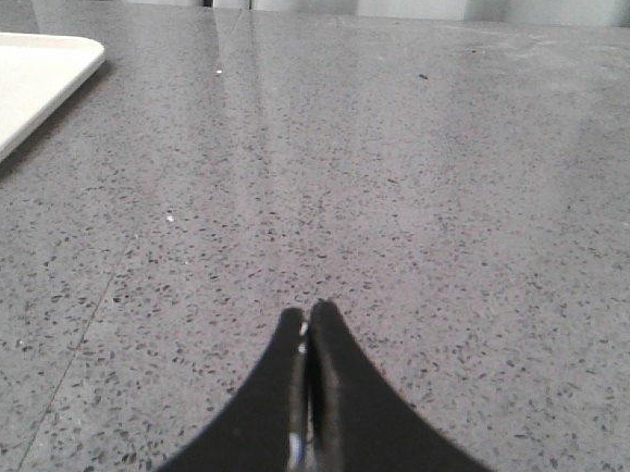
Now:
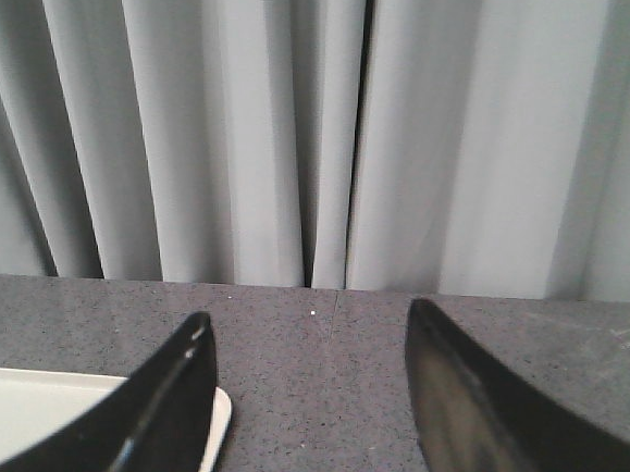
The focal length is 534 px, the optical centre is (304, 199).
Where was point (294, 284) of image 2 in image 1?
[191, 3]
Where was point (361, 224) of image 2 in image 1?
out of view
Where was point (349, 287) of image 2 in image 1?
[255, 8]
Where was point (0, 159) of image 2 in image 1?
out of view
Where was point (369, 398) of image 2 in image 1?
[272, 63]
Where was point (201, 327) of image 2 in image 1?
on the gripper
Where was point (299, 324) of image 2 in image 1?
[195, 25]
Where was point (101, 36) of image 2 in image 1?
out of view
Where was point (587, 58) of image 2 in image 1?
out of view
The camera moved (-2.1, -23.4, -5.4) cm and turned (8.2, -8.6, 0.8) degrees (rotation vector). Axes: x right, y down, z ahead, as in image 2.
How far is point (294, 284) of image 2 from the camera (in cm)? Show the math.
Same point in image 1: (191, 3)
Lens distortion: small
Corrected for the turn = (191, 3) rotated by (-8.2, 8.6, -0.8) degrees = (274, 90)
Shift in y = 90 - 284 = -194 px
Pixels from centre = 90 - 199 = -109 px
Depth = (focal length * move down - pixels from centre * move ahead) / shift = (534 * (-23.4) - (-109) * (-5.4)) / (-194) = (-12495.6 - 588.6) / (-194) = -13084.2 / (-194) = 67.4 cm
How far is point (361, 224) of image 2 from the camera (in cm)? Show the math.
Same point in image 1: out of view, so can't triangulate
Depth by eye ~ 62.6 cm
